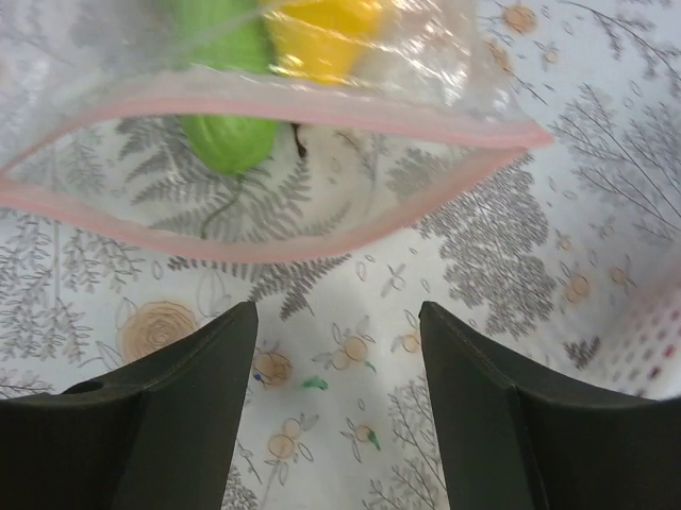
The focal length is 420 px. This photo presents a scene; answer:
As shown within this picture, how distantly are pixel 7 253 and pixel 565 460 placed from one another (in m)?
0.25

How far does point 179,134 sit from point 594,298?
247 mm

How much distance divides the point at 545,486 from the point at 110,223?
0.22 meters

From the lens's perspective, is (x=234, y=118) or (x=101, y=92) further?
(x=101, y=92)

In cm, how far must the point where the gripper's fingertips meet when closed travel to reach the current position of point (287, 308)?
7.3

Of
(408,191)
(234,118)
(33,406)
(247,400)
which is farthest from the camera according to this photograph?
(408,191)

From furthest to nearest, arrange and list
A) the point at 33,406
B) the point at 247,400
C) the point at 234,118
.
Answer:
1. the point at 247,400
2. the point at 234,118
3. the point at 33,406

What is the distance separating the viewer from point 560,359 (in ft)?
0.74

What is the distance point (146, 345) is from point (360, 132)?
0.524 ft

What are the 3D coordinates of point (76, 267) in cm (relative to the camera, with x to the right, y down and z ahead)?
(-13.4, 0.4, 21.0)

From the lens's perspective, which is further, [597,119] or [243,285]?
[597,119]

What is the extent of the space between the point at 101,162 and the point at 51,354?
101 mm

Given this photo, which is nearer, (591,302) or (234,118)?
(234,118)

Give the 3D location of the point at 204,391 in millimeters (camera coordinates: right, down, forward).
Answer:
(-31, 30, 95)

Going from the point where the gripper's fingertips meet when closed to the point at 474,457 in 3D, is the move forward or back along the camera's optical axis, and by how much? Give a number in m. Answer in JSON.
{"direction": "back", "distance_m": 0.059}

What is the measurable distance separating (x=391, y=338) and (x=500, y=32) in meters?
0.20

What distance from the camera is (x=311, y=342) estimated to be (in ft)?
0.71

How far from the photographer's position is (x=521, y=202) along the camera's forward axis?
0.777ft

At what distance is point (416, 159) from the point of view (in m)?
0.23

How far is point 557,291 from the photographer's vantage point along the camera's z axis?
0.23m

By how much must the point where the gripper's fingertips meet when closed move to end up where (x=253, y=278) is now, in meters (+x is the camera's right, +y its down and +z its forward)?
(-0.044, -0.009, 0.068)

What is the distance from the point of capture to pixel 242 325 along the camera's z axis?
0.13 meters

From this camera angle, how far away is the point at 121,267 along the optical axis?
212mm

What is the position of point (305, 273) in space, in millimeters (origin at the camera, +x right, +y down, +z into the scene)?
(-18, 7, 220)

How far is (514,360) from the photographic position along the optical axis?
0.300 feet

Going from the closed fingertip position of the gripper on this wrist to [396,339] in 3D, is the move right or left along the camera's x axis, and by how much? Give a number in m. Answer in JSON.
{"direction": "right", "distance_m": 0.031}

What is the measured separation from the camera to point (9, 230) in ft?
0.69
